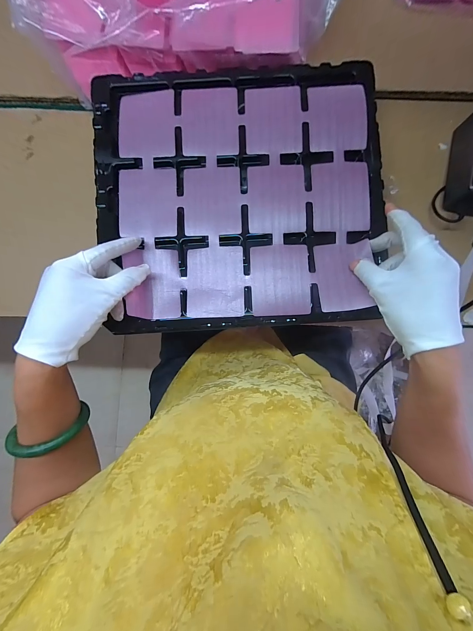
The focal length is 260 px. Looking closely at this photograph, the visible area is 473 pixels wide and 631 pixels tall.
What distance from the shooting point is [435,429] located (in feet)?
0.922

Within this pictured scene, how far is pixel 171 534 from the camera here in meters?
0.168

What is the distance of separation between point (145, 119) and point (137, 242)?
0.559 feet

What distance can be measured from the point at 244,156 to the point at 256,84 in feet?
0.325

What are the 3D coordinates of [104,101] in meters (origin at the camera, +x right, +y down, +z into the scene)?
(-0.174, -0.282, 0.342)

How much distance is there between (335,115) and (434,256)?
22.9 cm

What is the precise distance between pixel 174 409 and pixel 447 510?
0.782ft

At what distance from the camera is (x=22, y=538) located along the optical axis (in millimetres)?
181

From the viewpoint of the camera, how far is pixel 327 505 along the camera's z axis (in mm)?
175

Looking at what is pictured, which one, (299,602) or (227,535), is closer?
(299,602)

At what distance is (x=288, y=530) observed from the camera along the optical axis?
159 mm

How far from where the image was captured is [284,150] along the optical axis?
338 mm

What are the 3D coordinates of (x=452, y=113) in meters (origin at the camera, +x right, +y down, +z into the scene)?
(0.329, -0.307, 0.395)

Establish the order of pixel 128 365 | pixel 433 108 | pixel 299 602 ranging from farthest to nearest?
pixel 128 365
pixel 433 108
pixel 299 602

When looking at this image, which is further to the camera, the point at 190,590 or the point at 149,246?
the point at 149,246

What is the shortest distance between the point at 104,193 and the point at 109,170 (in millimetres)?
30

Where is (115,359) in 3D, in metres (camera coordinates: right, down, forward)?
(-0.555, 0.201, 1.185)

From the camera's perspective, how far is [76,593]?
14.5cm

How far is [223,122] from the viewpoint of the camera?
0.339 metres

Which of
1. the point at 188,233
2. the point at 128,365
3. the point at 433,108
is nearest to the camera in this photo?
the point at 188,233

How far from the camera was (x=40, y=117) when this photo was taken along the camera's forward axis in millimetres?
407

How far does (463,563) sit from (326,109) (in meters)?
0.461

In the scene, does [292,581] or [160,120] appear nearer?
[292,581]
